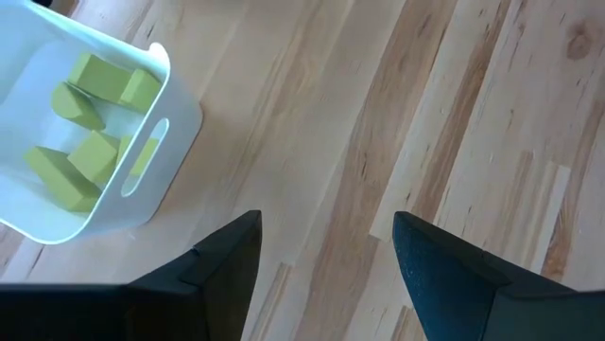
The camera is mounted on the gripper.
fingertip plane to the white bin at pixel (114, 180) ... 0.07 m
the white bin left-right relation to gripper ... Left
